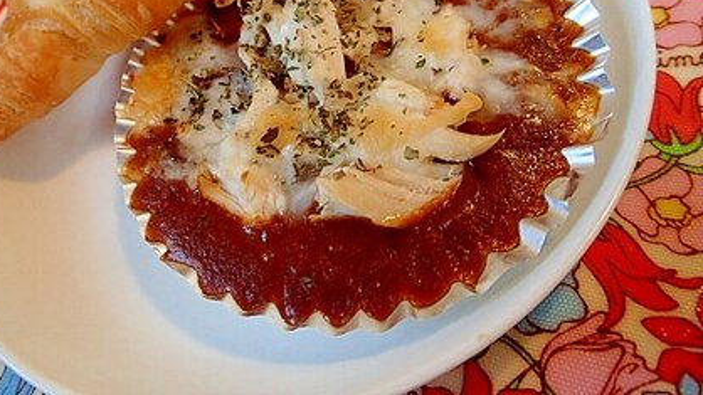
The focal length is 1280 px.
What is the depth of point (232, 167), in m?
0.275
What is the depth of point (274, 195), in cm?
27.2
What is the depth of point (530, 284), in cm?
25.5
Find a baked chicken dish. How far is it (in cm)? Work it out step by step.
Position in the image: (359, 118)
Endpoints: (147, 219), (570, 21)
Size in the image = √((570 − 147)² + (219 − 21)²) = 467 px
Real size ≈ 10.2 cm
Distance = focal length × real size / size in the image = 1280 × 10.2 / 467 = 28.0 cm
